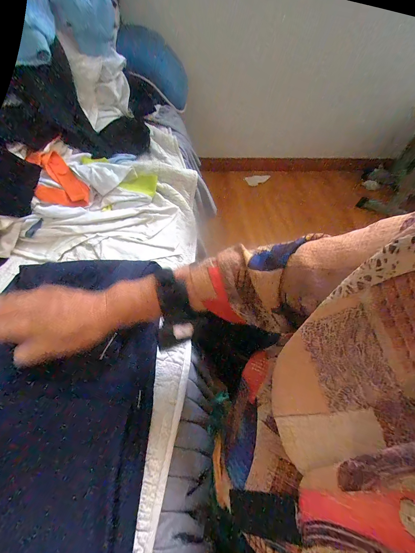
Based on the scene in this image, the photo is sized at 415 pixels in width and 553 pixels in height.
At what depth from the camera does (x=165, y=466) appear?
29.9 cm

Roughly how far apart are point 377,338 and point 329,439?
0.09 metres

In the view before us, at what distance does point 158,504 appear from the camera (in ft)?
0.90

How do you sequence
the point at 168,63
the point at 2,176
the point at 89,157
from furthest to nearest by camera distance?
the point at 168,63, the point at 89,157, the point at 2,176

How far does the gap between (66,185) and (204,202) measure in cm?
36.1

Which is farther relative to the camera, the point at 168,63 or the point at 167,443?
the point at 168,63

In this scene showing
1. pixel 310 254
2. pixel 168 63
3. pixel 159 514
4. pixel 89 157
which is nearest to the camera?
pixel 310 254

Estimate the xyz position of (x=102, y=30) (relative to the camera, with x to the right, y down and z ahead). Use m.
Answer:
(-0.268, -0.627, 0.582)

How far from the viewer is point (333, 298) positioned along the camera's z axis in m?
0.19

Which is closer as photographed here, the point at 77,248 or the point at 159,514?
the point at 159,514

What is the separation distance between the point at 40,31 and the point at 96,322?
2.272ft

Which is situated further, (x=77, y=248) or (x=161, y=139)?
(x=161, y=139)

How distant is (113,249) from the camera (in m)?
0.48

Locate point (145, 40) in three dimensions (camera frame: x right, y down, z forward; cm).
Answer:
(-21.4, -80.9, 78.2)

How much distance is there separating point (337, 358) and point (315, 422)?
2.24 inches

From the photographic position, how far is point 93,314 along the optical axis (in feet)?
0.89

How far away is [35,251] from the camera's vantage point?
18.80 inches

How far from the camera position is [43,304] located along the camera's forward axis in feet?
0.90

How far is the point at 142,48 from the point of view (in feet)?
2.68

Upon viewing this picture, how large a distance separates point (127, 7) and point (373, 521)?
123.0 centimetres

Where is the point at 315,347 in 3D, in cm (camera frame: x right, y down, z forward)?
(9.5, 6.3, 20.3)

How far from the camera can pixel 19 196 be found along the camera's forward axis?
466mm

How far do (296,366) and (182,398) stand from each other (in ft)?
0.71
